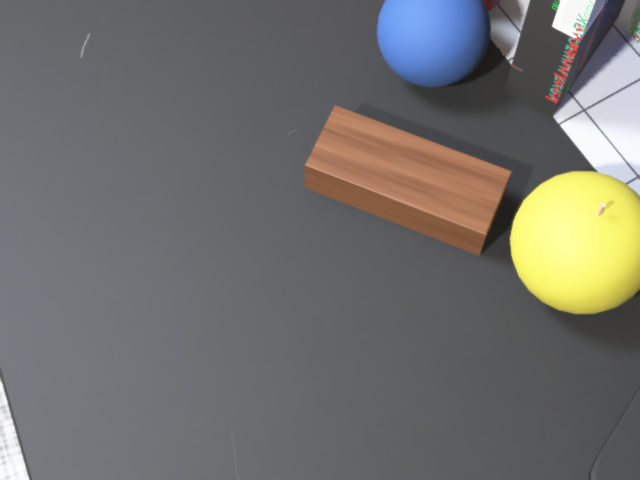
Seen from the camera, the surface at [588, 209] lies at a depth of 21.5 in.
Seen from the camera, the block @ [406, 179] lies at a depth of 23.6 in.
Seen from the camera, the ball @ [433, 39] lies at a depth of 23.8 in.
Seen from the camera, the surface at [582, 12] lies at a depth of 21.9 in.
